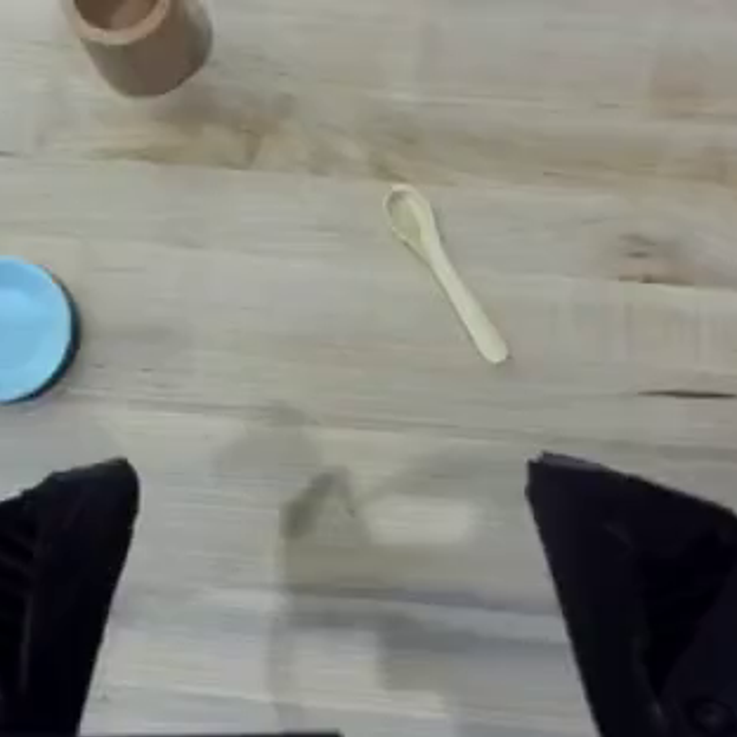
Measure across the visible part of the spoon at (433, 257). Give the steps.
Real span ≈ 10.8 cm
Endpoints: (395, 188), (490, 362)
Span in pixels = √((490 − 395)² + (362 − 188)²) = 198 px
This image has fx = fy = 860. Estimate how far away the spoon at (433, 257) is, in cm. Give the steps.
Depth = focal length × real span / span in pixels = 860 × 10.8 / 198 = 46.9 cm
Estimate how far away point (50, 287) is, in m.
0.462
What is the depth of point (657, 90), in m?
0.472
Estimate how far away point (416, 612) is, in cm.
45.0
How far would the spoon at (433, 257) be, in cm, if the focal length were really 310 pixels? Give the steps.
Depth = focal length × real span / span in pixels = 310 × 10.8 / 198 = 16.9 cm
